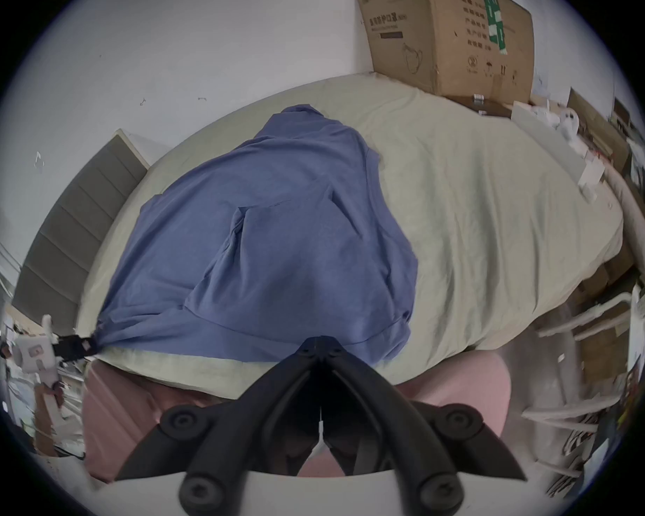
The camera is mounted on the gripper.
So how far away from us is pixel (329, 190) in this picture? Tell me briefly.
Approximately 0.242 metres.
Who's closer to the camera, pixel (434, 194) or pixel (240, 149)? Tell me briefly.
Pixel (434, 194) sits closer.
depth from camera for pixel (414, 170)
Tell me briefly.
Pixel (414, 170) sits about 0.250 metres away.
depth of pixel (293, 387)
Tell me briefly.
0.065 metres.
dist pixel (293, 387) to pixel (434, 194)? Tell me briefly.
The distance is about 0.252 metres.
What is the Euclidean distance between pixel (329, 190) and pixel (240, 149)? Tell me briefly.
Approximately 0.267 metres.
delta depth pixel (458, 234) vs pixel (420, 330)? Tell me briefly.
Looks like 0.030 metres.
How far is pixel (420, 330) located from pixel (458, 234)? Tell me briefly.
It's about 0.113 metres.
